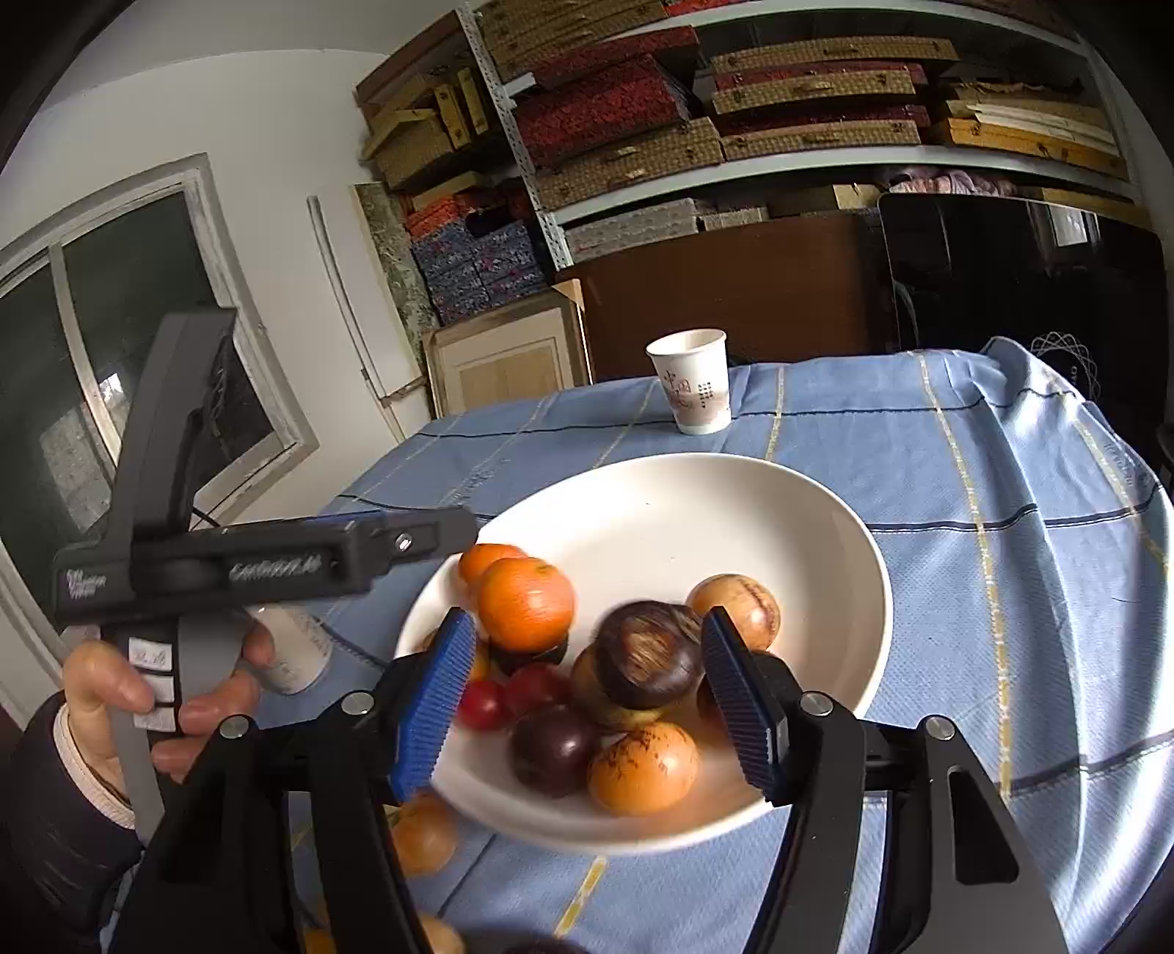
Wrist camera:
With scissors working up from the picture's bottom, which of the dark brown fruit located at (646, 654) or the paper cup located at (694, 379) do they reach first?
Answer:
The dark brown fruit
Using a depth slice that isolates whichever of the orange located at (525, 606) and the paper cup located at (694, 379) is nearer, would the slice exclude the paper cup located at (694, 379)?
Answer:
Yes
